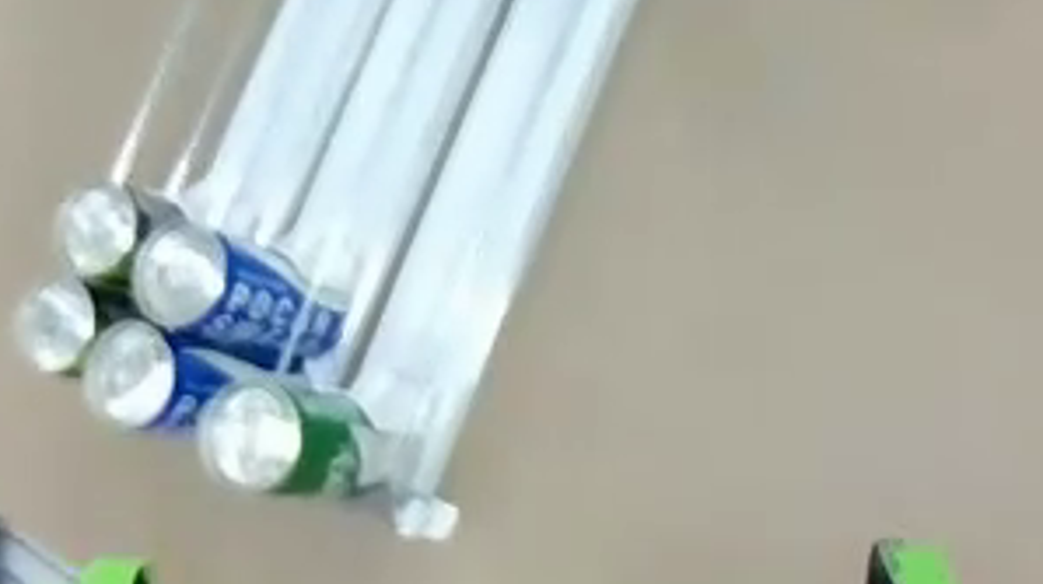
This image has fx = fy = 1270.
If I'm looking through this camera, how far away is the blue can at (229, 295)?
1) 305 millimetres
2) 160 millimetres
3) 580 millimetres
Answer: 3
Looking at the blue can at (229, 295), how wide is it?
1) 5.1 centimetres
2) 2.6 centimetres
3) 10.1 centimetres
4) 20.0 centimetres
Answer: 1
